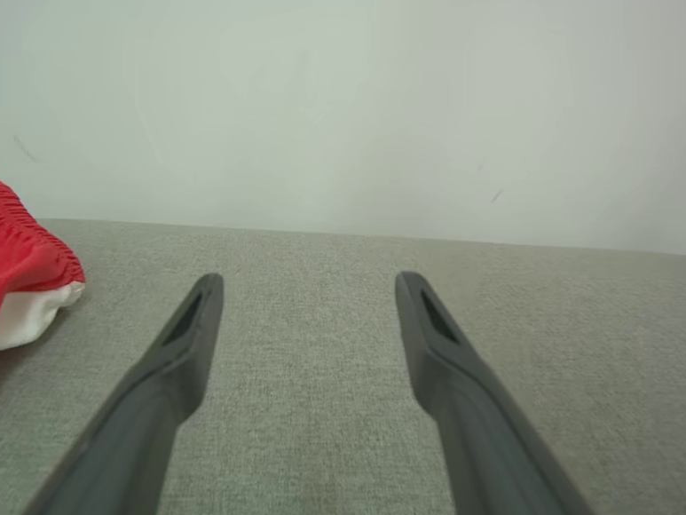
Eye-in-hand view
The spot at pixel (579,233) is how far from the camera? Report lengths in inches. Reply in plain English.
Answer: It's 23.5 inches away.
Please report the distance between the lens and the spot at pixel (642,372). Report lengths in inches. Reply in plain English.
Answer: Roughly 9.6 inches from the viewpoint.
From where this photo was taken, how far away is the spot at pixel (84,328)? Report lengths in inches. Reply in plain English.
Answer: Approximately 8.3 inches.
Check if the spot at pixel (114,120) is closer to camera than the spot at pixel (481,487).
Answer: No.
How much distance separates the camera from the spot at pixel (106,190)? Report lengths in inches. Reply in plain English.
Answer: It's roughly 18.7 inches from the lens.
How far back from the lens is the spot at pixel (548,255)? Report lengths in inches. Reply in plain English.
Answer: 15.5 inches, roughly.
